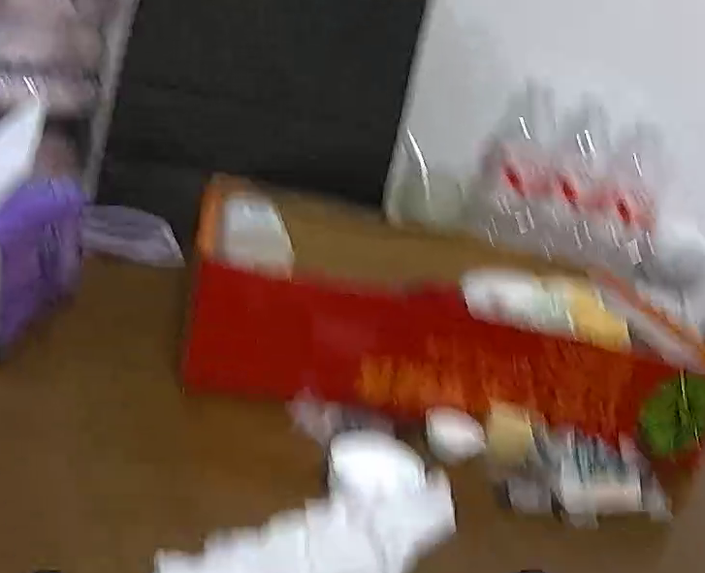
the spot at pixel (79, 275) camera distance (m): 0.45
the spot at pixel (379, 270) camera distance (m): 0.56
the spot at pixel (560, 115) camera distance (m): 0.71
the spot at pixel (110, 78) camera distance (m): 0.62
